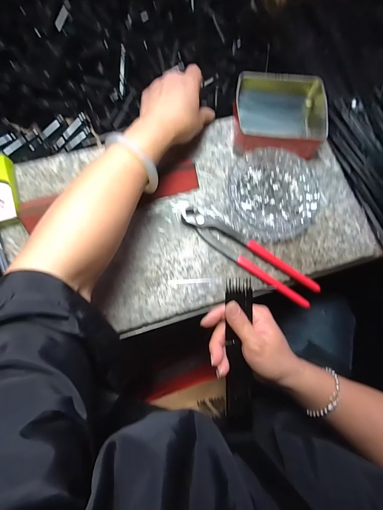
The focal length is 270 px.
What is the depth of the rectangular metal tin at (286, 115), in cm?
38.4
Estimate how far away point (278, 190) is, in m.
0.363
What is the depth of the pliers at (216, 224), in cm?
35.0
